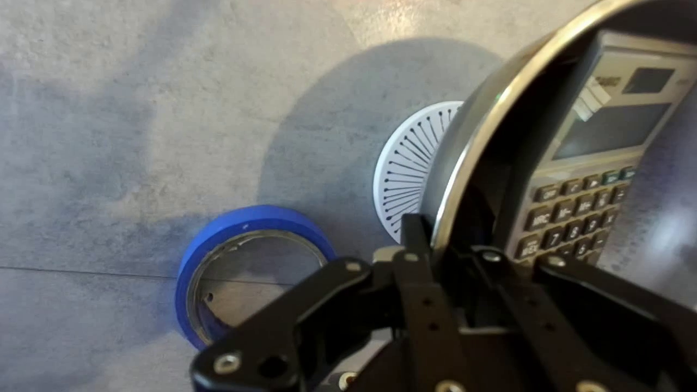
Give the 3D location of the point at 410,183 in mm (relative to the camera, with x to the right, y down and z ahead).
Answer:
(39, -10, 263)

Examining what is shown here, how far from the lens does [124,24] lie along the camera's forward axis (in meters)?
0.196

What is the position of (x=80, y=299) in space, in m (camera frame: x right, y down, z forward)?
(-0.156, 0.058, 0.230)

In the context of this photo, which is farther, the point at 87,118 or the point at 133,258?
the point at 133,258

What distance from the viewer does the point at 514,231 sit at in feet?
0.582

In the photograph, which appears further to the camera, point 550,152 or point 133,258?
point 133,258

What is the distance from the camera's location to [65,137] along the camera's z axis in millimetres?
203

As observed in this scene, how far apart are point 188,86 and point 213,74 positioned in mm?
15

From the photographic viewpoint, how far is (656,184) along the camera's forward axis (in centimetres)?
20.1

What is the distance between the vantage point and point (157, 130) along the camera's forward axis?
8.43 inches

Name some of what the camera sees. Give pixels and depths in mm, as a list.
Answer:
- white disc (405,169): 257 mm

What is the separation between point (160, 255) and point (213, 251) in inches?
1.55

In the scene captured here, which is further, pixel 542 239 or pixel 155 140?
pixel 155 140

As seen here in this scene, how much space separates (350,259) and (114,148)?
160 millimetres

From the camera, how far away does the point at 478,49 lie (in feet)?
0.816

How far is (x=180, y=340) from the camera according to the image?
25.5 cm

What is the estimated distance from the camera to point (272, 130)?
0.231 metres

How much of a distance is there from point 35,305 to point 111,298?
0.038 metres
